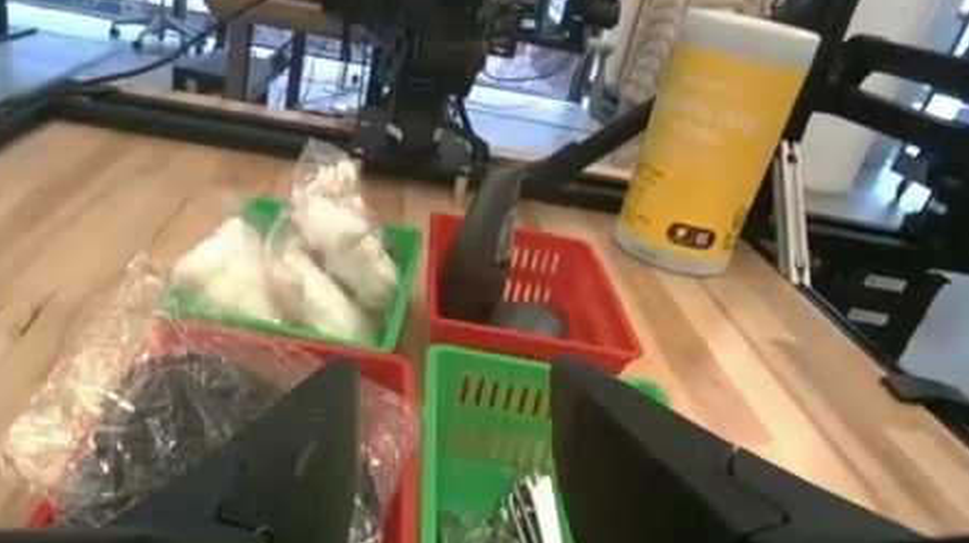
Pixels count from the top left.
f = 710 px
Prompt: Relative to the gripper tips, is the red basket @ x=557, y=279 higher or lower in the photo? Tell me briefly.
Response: The red basket @ x=557, y=279 is higher in the photo.

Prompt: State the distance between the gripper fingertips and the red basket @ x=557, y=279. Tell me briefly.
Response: 39.3 cm.

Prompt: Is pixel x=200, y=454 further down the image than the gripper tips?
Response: Yes.

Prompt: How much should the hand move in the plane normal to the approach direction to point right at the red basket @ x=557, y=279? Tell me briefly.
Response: Shift 9.8 cm to the right and 12.1 cm down.

